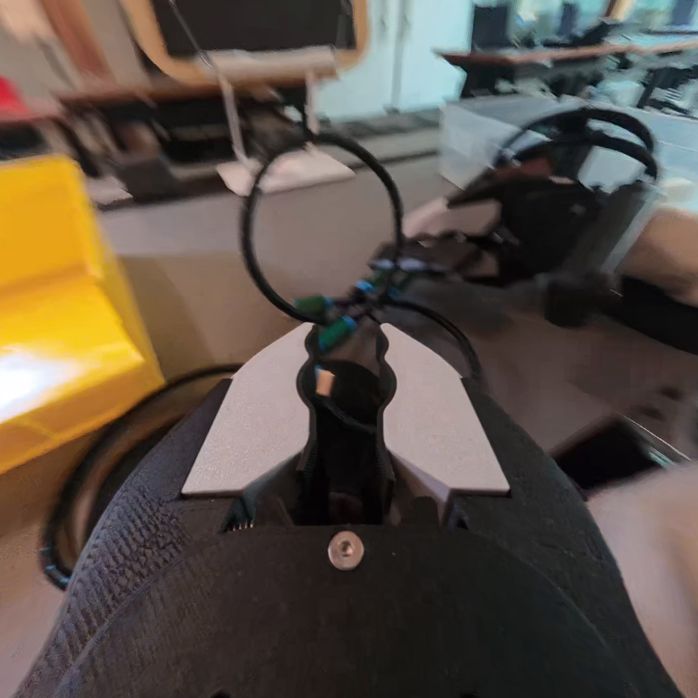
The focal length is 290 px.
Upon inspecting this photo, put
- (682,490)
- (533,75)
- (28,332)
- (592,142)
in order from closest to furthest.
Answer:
1. (682,490)
2. (592,142)
3. (28,332)
4. (533,75)

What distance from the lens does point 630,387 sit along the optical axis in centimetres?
21.9

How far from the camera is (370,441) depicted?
0.178 meters

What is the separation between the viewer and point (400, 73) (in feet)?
13.779

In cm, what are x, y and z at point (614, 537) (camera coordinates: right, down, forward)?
(13.0, 9.3, 14.4)

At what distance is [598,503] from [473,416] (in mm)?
147

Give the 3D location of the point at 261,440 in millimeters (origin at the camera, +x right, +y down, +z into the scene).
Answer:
(-22, 23, 73)

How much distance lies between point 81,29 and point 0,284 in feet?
8.269

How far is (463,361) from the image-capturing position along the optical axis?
0.240m

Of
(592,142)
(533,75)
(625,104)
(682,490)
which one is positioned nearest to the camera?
(682,490)

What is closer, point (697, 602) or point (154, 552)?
point (154, 552)

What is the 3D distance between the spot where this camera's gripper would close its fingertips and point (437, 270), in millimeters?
124

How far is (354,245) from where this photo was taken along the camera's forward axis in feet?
1.220

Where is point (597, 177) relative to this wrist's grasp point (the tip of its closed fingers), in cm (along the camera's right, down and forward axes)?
(30.0, -19.7, 20.8)

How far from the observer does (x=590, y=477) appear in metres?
0.177

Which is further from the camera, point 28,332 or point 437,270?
point 28,332

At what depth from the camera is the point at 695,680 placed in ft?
0.357

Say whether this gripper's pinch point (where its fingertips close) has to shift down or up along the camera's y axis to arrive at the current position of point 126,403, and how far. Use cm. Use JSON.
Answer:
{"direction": "down", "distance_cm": 4.5}

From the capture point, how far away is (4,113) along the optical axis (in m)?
1.110

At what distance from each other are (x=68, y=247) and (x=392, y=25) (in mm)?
5425

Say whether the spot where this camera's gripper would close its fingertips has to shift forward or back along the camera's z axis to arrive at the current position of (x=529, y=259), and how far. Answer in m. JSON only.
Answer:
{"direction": "forward", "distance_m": 0.101}

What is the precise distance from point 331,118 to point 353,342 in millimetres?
5159

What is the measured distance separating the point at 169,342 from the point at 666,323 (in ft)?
1.404

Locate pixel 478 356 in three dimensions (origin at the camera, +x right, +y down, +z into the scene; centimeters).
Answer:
(10.8, 0.6, 24.3)

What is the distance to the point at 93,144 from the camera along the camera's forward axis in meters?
2.983

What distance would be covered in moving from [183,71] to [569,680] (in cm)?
61.8

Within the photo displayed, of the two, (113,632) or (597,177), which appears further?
(597,177)
